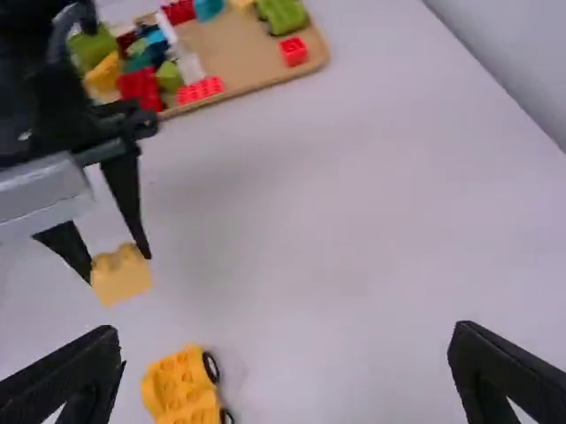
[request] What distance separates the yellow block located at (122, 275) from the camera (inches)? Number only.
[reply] 8.2
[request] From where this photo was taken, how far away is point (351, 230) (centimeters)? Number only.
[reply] 35.6
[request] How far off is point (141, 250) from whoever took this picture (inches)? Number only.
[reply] 8.8
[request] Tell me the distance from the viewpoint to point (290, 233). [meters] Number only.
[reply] 0.364
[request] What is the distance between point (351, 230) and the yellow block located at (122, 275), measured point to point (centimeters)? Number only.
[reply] 22.3
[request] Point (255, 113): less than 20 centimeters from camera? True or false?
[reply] false
